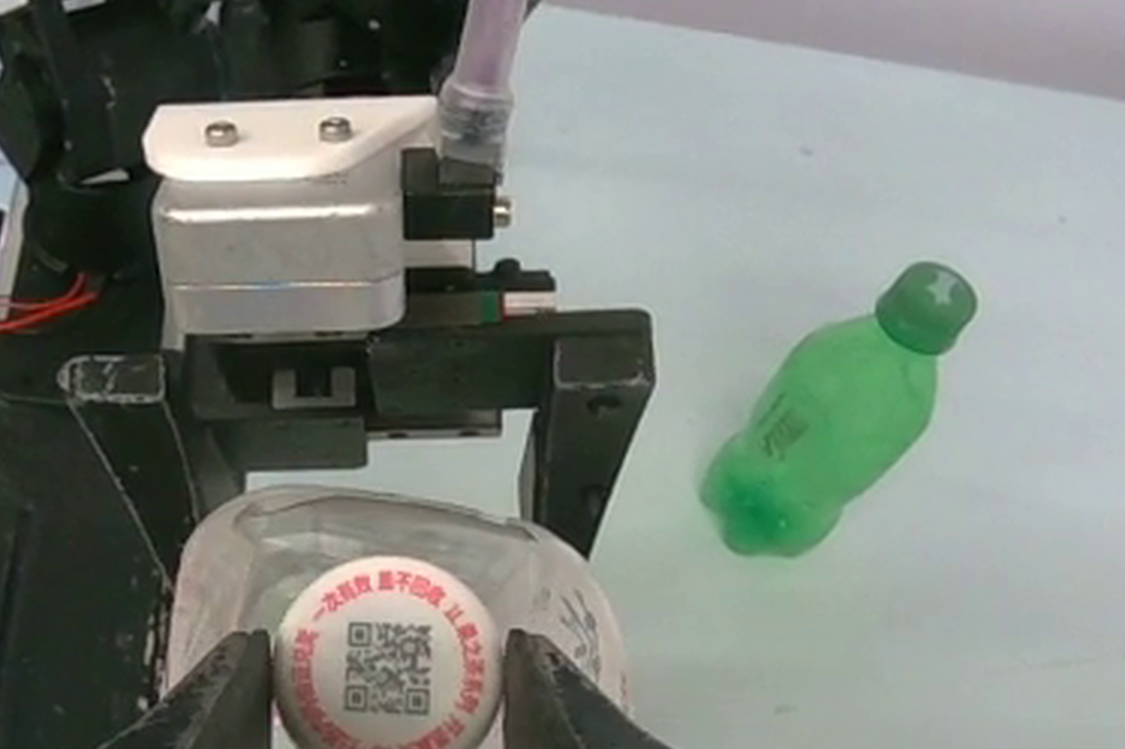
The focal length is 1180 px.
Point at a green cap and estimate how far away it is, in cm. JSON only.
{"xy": [927, 305], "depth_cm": 42.2}
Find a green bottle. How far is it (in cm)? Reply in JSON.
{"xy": [852, 395], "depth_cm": 45.4}
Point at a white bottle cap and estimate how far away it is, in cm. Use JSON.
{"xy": [386, 648], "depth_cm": 14.7}
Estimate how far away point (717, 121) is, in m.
0.713
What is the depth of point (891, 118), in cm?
75.0
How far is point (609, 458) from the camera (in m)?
0.271
